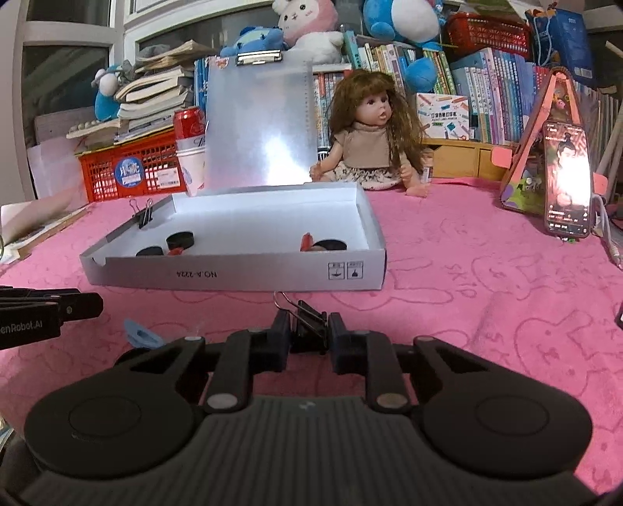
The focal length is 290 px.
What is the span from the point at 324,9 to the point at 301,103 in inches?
11.17

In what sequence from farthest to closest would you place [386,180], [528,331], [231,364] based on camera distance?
[386,180] > [528,331] > [231,364]

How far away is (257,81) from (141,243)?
404mm

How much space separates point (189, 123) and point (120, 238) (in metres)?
0.296

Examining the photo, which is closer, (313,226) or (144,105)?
(313,226)

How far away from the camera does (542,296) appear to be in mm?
191

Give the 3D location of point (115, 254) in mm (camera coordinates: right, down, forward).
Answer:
(-229, 8, 290)

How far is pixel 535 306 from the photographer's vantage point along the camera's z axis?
18.3cm

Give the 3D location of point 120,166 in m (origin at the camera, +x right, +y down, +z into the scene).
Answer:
(-0.481, -0.209, 0.612)

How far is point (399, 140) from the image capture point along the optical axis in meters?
0.472

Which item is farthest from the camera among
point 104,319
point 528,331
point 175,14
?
point 175,14

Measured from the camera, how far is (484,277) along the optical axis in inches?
9.06

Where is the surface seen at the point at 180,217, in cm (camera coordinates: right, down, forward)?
(-19.7, -4.7, 41.4)

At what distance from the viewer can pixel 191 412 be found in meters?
0.050

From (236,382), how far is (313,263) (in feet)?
0.512

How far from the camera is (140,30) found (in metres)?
0.646

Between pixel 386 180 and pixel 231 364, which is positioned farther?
pixel 386 180

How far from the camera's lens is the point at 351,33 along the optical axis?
0.496 m

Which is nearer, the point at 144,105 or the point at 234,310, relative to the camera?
the point at 234,310

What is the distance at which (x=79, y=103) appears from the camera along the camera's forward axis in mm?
580

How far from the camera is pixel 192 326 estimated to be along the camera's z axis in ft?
0.642

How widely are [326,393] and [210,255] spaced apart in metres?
0.137

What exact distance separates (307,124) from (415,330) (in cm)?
46.3
